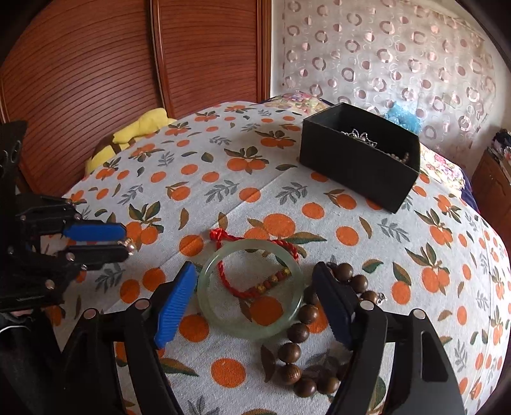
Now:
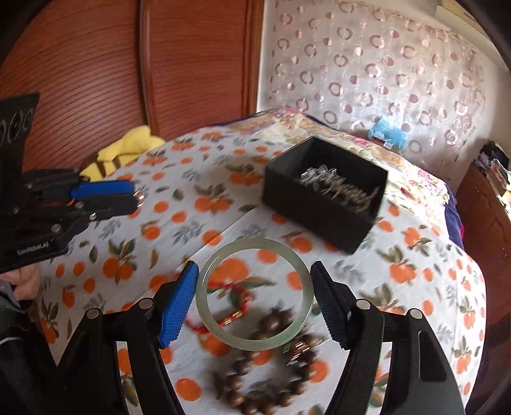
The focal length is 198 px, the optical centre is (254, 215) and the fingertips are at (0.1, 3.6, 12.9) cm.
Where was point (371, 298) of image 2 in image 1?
[419, 256]
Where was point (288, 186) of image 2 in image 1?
[333, 138]
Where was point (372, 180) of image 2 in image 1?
[402, 145]
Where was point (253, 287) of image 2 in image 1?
[302, 243]
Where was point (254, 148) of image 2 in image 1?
[281, 117]
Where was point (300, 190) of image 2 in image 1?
[346, 141]
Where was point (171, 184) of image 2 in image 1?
[199, 149]
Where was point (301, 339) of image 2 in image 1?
[364, 296]
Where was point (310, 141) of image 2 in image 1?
[339, 107]
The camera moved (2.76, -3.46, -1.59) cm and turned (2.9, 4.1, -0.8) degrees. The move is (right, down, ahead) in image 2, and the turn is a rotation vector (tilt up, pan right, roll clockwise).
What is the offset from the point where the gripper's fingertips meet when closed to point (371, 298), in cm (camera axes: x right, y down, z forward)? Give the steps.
Match in image 1: (419, 256)
Lens distortion: too large to triangulate
Depth by eye ≈ 16.0 cm
Right of the camera ≈ 11.8 cm
Down from the camera ≈ 8.4 cm
From the fingertips = (right, down, depth) − fingertips = (11.8, 8.4, 16.0) − (0.1, 3.6, 12.9) = (11.7, 4.8, 3.1) cm
If I closed now, would that point be between the fingertips? no
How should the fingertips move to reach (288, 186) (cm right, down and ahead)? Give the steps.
Match in image 1: (333, 138)
Lens distortion: too large to triangulate
Depth by eye ≈ 20.0 cm
Right of the camera = (x − centre x) × depth ÷ focal length = (288 − 254) × 20.0 ÷ 198 = 3.4 cm
Down from the camera = (y − centre y) × depth ÷ focal length = (186 − 215) × 20.0 ÷ 198 = -2.9 cm
From the fingertips = (right, down, depth) − fingertips = (3.4, -2.9, 20.0) − (0.1, 3.6, 12.9) = (3.3, -6.5, 7.1) cm
If I closed now, would that point be between the fingertips? no
